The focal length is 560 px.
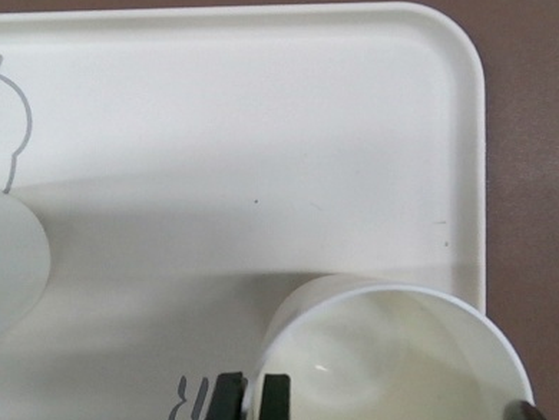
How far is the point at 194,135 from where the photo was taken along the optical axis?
9.02 inches

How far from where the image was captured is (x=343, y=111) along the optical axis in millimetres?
223

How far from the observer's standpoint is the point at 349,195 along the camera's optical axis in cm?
22.4

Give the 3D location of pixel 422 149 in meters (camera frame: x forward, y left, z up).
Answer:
(0.221, -0.057, 0.024)

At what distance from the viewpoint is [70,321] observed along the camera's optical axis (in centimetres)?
23.5

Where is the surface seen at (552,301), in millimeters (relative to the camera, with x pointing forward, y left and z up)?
(222, -111, -37)

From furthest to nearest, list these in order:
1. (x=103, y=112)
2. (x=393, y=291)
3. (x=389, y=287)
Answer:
1. (x=103, y=112)
2. (x=393, y=291)
3. (x=389, y=287)

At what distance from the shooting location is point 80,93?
9.17 inches

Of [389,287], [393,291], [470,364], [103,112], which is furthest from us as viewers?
[103,112]

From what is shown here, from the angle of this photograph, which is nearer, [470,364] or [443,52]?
[470,364]

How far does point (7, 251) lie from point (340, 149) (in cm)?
12.9

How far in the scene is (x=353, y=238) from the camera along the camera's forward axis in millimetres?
224

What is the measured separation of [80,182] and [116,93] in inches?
1.58

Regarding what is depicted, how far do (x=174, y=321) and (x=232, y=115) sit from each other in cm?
8.9

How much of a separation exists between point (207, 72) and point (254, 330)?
0.353ft

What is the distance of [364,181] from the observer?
0.22 m

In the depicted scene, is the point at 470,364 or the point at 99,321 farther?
the point at 99,321

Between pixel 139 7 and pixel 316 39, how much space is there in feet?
0.25

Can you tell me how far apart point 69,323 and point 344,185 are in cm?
12.9

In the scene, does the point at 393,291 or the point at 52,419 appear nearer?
the point at 393,291

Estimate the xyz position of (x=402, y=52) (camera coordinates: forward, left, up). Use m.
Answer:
(0.220, -0.049, 0.063)

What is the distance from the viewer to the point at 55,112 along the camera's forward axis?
0.768 ft

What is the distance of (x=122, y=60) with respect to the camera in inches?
9.10
